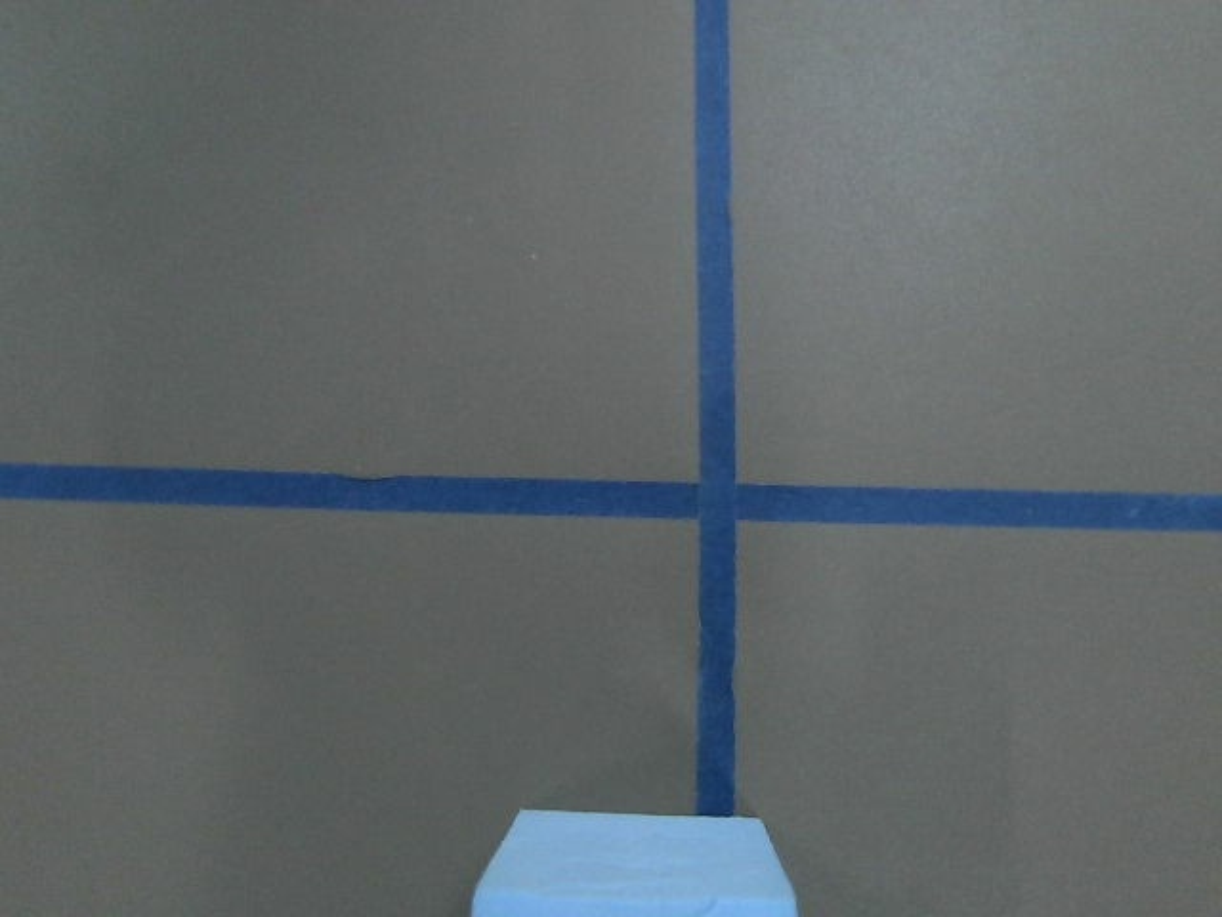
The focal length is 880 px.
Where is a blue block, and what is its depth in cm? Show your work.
Position in the image: (583, 883)
Edges: (489, 863), (779, 863)
Apparent size = 779 - 489 = 290 px
Physical size: about 6.1 cm
Distance from the camera = focal length * physical size / apparent size = 880 * 6.1 / 290 = 18.5 cm
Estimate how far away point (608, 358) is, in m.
0.24
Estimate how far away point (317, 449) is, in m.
0.24
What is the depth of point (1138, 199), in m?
0.24
